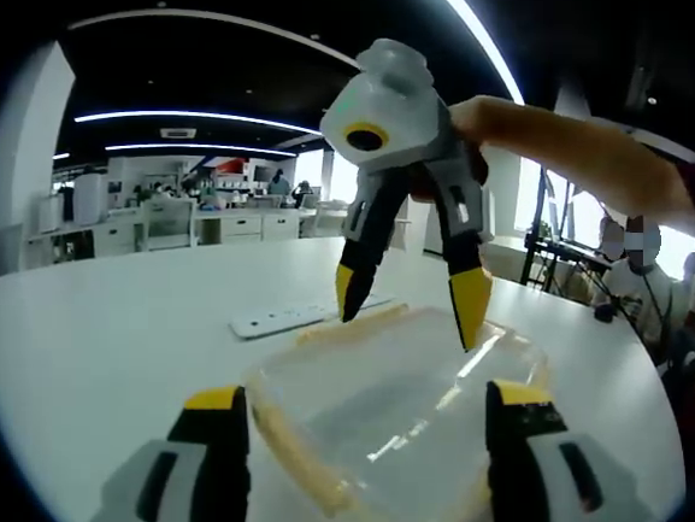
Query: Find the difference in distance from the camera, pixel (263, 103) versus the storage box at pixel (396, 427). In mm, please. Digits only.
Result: 3873
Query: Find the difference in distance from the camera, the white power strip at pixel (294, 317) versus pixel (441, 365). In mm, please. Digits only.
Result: 89
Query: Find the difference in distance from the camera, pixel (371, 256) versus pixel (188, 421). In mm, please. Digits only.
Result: 144
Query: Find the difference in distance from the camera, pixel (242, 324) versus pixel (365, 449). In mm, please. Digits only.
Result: 158
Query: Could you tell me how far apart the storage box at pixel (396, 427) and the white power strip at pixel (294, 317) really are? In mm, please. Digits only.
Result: 220
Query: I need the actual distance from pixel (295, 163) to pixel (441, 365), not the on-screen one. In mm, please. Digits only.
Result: 7175
